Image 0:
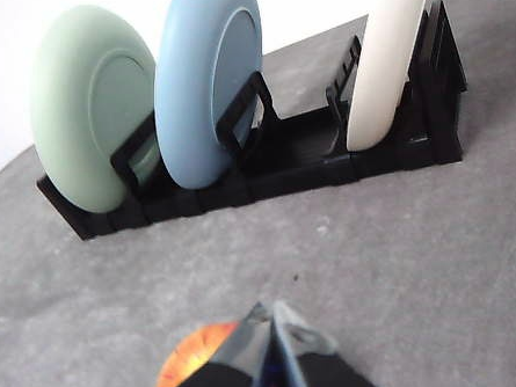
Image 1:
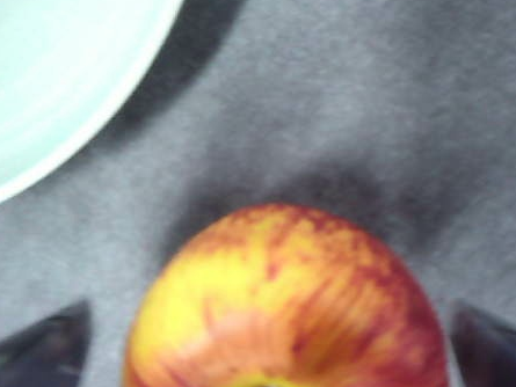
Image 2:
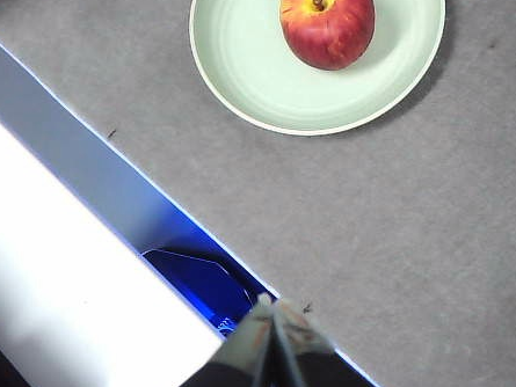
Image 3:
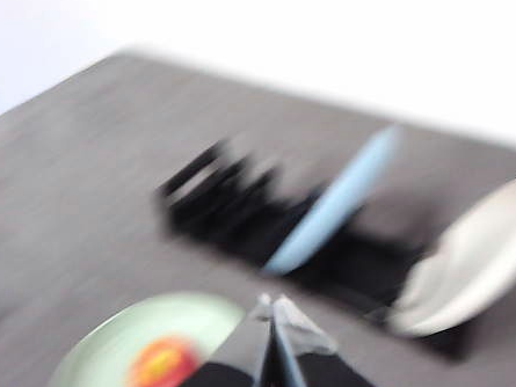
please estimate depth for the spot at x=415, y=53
About 0.81 metres

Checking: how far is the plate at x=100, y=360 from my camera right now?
About 0.56 metres

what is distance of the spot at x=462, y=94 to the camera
About 0.81 metres

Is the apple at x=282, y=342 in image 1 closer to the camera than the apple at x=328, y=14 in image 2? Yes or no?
Yes

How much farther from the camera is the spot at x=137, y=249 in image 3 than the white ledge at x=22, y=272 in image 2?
0.26 metres

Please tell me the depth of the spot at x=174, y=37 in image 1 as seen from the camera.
About 0.15 metres

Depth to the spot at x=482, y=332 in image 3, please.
About 0.55 metres

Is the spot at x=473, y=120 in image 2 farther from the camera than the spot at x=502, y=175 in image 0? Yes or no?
Yes

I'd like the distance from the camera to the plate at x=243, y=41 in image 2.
About 0.45 metres

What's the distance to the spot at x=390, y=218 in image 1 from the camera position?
About 0.15 metres

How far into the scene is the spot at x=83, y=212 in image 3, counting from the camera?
About 0.75 metres

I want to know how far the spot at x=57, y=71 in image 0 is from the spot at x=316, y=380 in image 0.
About 0.40 metres

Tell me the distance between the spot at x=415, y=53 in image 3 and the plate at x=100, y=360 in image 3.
About 0.63 metres

